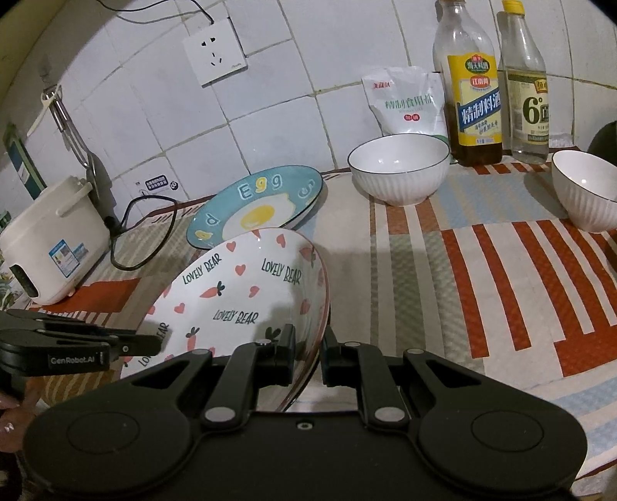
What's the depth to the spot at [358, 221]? 321 millimeters
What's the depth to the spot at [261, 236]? 228 millimeters
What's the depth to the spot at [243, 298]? 222 millimeters
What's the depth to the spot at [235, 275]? 236 millimeters
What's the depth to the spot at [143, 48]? 327 millimeters
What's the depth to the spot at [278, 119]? 412 millimeters
